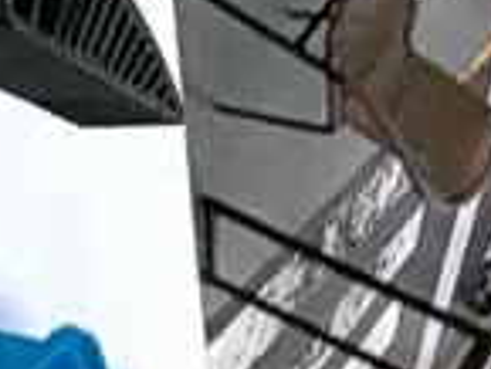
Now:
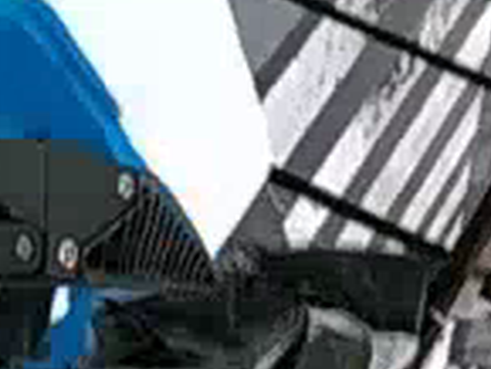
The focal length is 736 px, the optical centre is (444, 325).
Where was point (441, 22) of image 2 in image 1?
[351, 312]
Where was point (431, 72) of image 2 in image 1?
[338, 357]
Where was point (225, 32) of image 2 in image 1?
[195, 342]
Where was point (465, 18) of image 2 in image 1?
[372, 312]
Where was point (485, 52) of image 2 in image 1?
[389, 342]
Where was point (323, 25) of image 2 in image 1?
[246, 310]
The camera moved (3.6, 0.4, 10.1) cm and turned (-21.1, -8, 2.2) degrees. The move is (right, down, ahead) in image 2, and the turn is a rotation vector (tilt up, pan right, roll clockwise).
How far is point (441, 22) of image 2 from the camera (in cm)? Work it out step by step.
In image 1: (351, 312)
Lens distortion: small
Without the rotation = (351, 312) rotated by (21.1, 8, -2.2) degrees = (446, 29)
Disparity in y = 29 - 22 = 7 px, too small to triangulate
Estimated depth ≈ 374.2 cm
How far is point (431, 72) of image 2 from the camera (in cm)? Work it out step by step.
In image 1: (338, 357)
Lens distortion: small
Without the rotation = (338, 357) rotated by (21.1, 8, -2.2) degrees = (436, 80)
Disparity in y = 80 - 72 = 8 px, too small to triangulate
Estimated depth ≈ 402.8 cm
